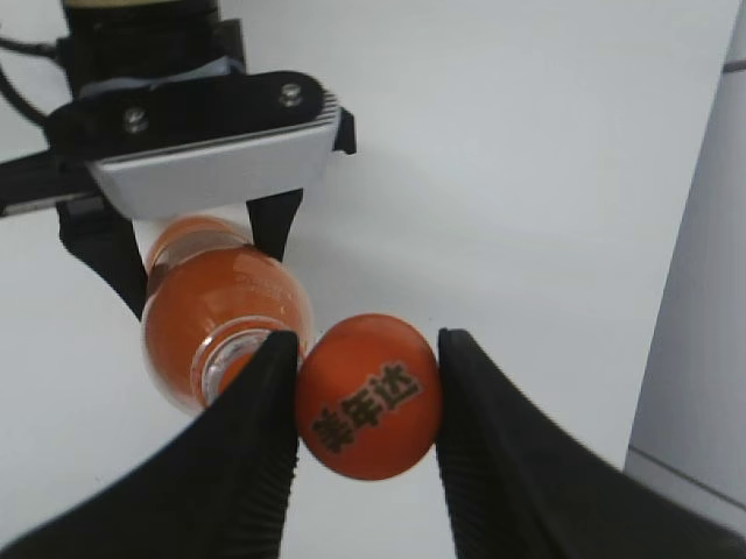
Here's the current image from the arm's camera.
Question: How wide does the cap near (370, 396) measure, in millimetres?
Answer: 27 mm.

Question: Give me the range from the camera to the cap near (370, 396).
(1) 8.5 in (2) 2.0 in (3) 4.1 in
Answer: (3) 4.1 in

